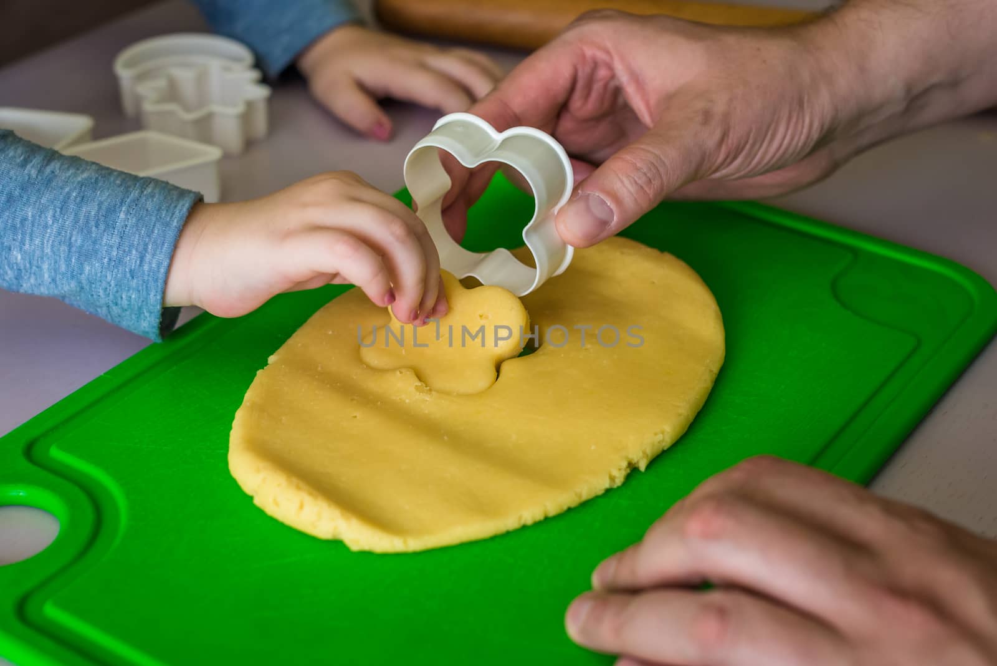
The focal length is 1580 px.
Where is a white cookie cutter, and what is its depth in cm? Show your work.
Position in the image: (516, 156)
Edges: (438, 120), (553, 275)
Apparent size = √((553 − 438)² + (275 − 120)²) = 193 px
Physical size ≈ 7.3 cm
Depth = focal length × physical size ÷ apparent size = 1580 × 7.3 ÷ 193 = 59.8 cm
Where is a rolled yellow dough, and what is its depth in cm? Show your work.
Position in the image: (488, 434)
Edges: (240, 482), (723, 334)
Apparent size = √((723 − 240)² + (482 − 334)²) = 505 px
Physical size ≈ 18.3 cm
Depth = focal length × physical size ÷ apparent size = 1580 × 18.3 ÷ 505 = 57.3 cm
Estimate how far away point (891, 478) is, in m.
0.57
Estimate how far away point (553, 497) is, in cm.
54.3
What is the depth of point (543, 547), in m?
0.54
